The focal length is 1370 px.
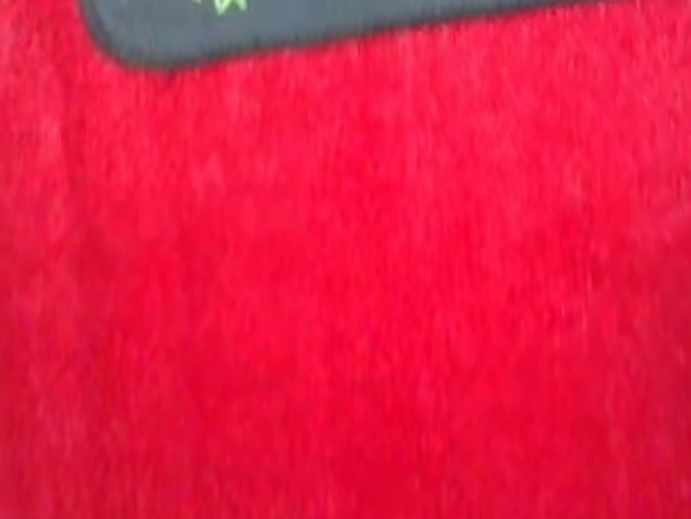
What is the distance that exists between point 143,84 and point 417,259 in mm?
91

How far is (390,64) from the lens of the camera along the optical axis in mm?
378

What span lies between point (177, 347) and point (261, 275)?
0.105 ft

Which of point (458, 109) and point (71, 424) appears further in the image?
point (71, 424)

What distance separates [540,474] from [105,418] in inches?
4.93

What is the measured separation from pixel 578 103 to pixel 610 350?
70mm

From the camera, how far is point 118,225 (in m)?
0.40

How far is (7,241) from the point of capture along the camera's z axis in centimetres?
40.1

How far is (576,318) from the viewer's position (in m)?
0.39

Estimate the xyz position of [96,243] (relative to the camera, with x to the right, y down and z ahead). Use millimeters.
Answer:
(-70, -5, 398)

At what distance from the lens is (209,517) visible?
40.8 cm

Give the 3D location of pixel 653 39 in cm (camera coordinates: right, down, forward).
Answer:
(8.4, -6.0, 36.8)

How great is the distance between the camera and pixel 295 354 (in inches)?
15.62

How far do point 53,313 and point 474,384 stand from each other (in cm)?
12.1

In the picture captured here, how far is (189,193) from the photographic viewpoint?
39.2cm

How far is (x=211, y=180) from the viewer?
390mm

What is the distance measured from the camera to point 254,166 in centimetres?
38.8

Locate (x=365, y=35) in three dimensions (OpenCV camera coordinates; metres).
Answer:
(0.005, -0.062, 0.378)

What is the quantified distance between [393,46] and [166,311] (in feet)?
0.33
